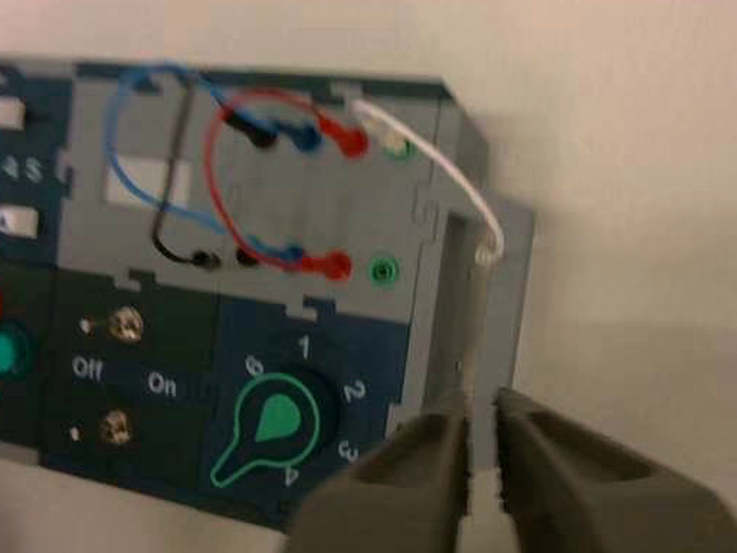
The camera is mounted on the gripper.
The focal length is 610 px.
Estimate depth: the surface at [399, 349]. Measure in centimeters. approx. 27.9 cm
Check: the surface at [511, 118] nearer than 80 cm to camera? Return a boolean. true
Has the surface at [493, 316] got more than 19 cm of space between it and the camera? Return a boolean. true
How far away does the surface at [41, 226] sit from the point where this was shot? Measure in centimeters. approx. 35.3 cm
